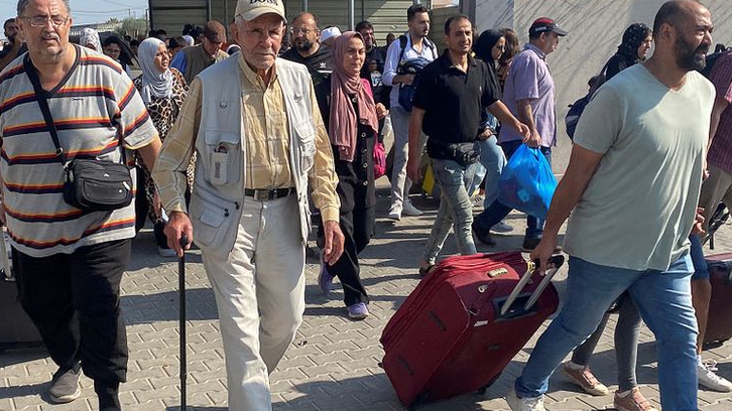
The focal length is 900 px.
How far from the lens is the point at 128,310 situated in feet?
20.2

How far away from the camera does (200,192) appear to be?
3808mm

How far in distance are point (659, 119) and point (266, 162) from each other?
161cm

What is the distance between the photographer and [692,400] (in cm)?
383

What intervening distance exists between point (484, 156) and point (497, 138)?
25.2 inches

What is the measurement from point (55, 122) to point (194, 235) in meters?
0.82

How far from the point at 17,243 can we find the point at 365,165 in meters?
2.71

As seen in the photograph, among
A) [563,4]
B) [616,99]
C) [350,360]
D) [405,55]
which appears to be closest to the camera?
[616,99]

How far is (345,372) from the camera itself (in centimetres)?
502

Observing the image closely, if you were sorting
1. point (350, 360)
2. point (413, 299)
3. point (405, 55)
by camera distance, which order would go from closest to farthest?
point (413, 299), point (350, 360), point (405, 55)

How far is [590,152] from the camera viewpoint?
3.78 meters

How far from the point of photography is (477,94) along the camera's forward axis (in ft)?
21.3

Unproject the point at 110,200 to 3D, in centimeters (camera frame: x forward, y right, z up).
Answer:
(389, -111, 2)

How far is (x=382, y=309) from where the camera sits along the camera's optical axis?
622 centimetres

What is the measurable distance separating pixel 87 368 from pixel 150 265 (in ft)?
11.0

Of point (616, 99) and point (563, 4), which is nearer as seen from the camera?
point (616, 99)

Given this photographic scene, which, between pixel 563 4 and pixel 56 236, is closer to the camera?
pixel 56 236

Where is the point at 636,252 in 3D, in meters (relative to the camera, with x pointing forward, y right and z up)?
(3.80, 1.12, -0.19)

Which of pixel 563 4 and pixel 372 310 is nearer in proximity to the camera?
pixel 372 310

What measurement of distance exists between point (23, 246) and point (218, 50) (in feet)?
17.3

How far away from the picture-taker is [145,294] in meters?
6.56

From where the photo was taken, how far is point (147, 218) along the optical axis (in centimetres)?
841

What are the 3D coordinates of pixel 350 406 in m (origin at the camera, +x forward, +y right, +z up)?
(4.56, -0.08, -1.02)
